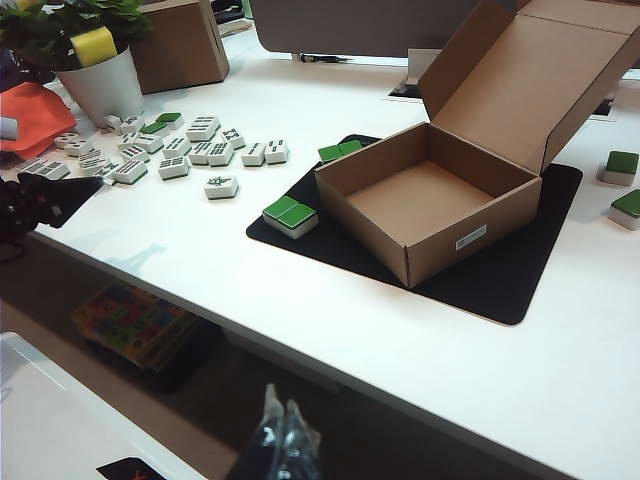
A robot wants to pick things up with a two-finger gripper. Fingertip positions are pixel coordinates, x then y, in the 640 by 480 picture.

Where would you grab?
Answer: [[260, 234], [300, 201]]

